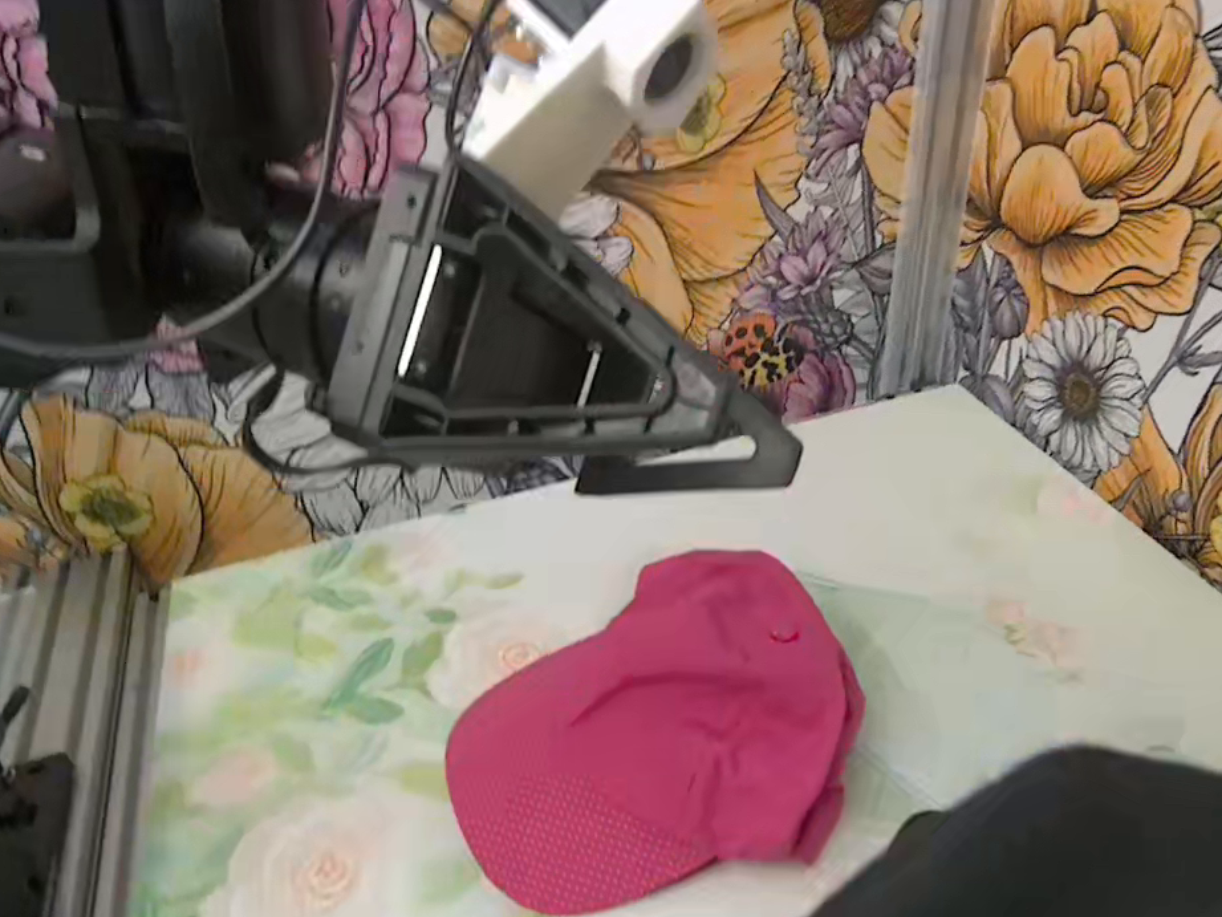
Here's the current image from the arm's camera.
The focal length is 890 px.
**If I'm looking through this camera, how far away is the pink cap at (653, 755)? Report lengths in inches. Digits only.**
18.4

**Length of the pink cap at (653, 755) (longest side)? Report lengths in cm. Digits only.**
22.7

